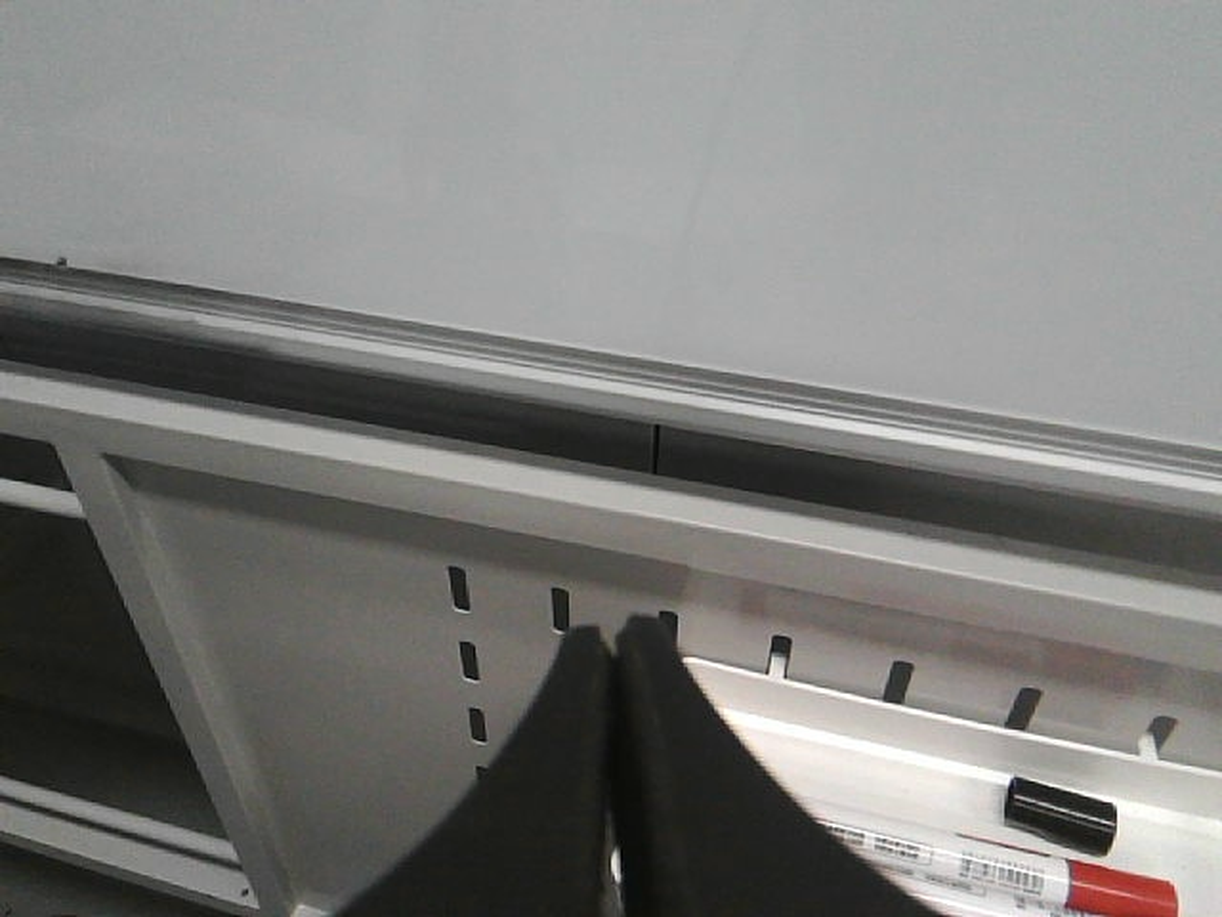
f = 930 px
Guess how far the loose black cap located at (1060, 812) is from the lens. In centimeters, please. approx. 31.3 cm
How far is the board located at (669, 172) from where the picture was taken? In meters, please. approx. 0.232 m
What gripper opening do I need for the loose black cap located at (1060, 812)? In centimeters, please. approx. 1.7 cm
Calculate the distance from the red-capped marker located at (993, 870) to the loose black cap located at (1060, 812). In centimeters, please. approx. 3.3 cm
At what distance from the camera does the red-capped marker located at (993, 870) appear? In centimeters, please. approx. 29.9 cm
